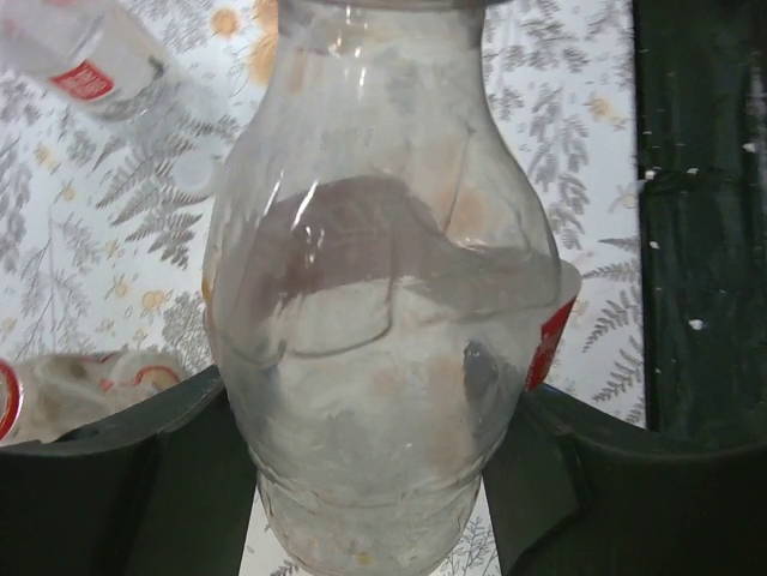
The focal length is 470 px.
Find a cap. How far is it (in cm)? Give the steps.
Pixel: (195, 171)
Opposite edges: (186, 192), (207, 154)
Span in the image = sqrt((207 - 186)^2 + (192 - 154)^2) = 43 px
Physical span: about 3.1 cm
Distance = focal length * physical span / span in the image = 470 * 3.1 / 43 = 33.9 cm
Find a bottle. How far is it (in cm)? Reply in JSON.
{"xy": [350, 387], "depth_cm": 8.2}
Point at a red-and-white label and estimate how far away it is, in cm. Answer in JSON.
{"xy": [84, 83], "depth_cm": 24.8}
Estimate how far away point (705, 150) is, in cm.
28.7
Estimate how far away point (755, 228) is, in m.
0.28
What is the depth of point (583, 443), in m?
0.07
